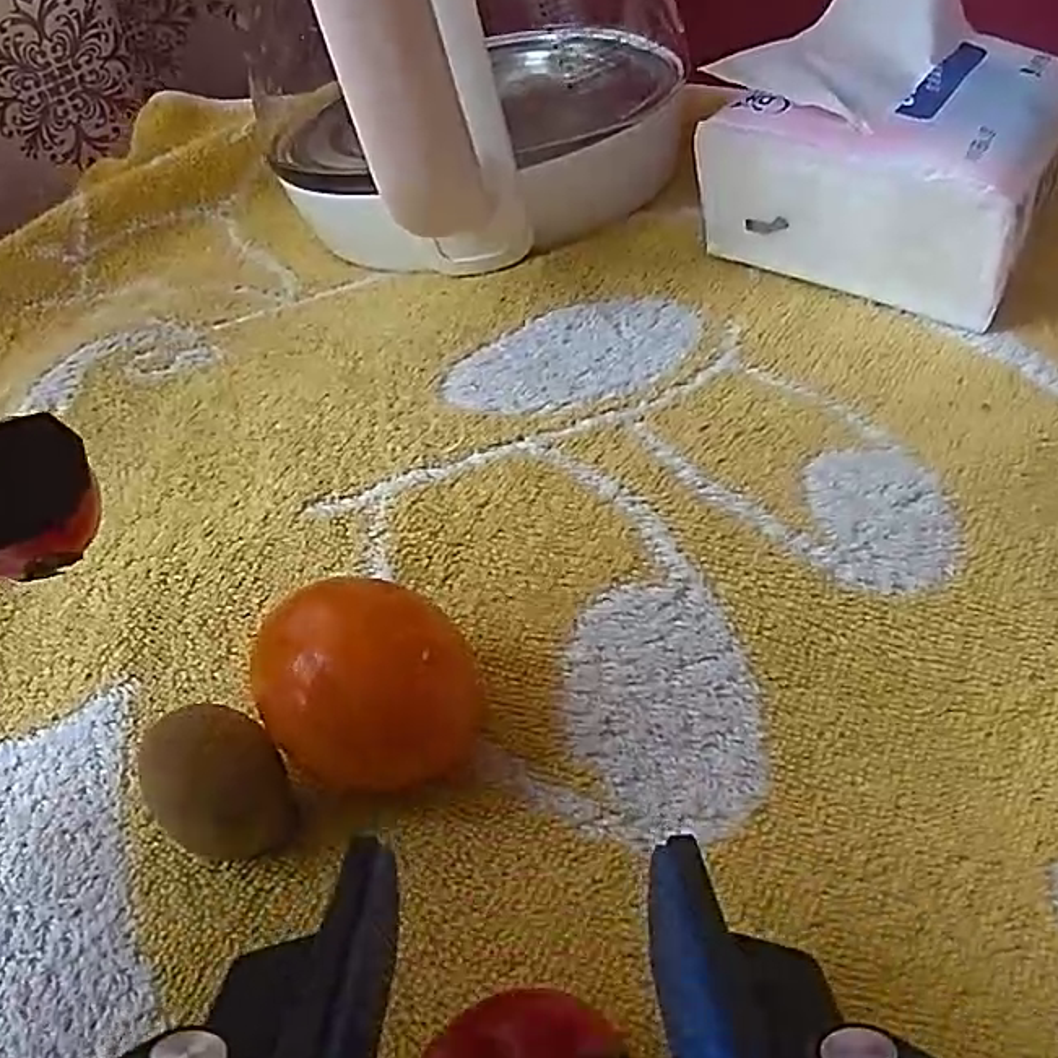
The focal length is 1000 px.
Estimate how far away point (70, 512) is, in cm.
14.2
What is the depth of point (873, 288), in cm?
25.4
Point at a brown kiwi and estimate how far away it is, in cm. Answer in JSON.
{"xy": [218, 782], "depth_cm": 16.2}
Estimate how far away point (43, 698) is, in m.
0.208
